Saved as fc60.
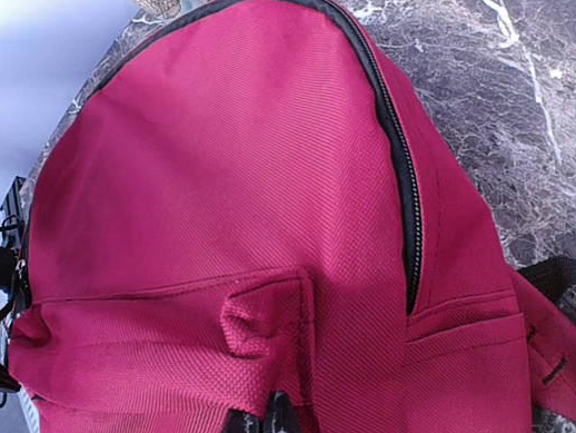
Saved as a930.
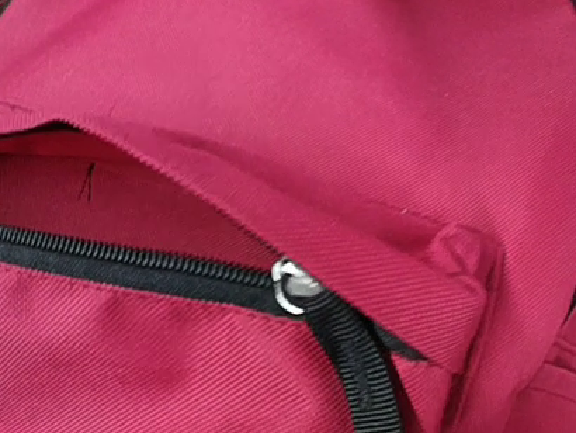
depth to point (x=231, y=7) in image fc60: 188 millimeters
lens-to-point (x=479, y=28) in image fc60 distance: 228 millimeters
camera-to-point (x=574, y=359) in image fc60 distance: 133 millimeters
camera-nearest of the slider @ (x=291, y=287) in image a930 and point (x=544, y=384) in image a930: The slider @ (x=291, y=287) in image a930
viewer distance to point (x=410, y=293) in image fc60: 122 millimeters
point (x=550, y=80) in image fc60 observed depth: 194 millimeters
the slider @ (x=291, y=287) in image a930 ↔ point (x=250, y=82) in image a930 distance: 98 millimeters
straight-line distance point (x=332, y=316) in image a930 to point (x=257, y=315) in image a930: 16 millimeters
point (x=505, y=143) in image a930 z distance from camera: 144 millimeters
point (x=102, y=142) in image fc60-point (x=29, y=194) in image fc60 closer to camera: Point (x=102, y=142) in image fc60
